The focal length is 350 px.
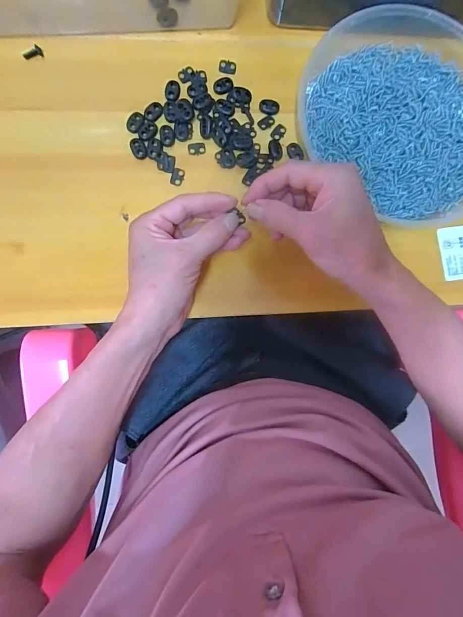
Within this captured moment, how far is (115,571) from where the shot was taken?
8.61 inches

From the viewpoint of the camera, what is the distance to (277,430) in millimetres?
301

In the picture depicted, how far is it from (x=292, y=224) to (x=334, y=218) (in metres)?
0.033

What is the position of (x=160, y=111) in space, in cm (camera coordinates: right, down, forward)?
(-7.4, -20.5, 36.0)

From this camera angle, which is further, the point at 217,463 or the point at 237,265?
the point at 237,265

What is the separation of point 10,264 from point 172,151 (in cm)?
19.5

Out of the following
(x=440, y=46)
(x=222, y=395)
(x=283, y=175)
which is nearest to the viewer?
(x=283, y=175)

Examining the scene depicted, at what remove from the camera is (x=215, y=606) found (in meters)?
0.187

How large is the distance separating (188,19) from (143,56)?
63mm

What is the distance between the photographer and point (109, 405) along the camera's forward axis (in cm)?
29.4

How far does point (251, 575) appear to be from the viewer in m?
0.204

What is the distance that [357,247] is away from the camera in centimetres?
26.6

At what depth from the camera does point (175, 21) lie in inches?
14.52

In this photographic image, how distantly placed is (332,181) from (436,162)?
0.557ft

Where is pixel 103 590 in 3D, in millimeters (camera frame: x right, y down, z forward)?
(-77, 170, 208)

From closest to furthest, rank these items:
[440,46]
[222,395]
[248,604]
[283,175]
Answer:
[248,604], [283,175], [222,395], [440,46]

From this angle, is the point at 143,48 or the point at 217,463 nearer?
the point at 217,463

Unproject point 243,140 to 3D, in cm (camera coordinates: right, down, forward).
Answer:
(1.2, -17.6, 36.4)

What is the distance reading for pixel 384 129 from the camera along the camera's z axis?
0.356 meters

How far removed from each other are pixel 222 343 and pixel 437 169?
0.292 m

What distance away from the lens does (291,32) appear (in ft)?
1.259

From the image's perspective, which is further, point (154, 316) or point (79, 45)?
point (79, 45)

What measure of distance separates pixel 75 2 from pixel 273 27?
21.2cm
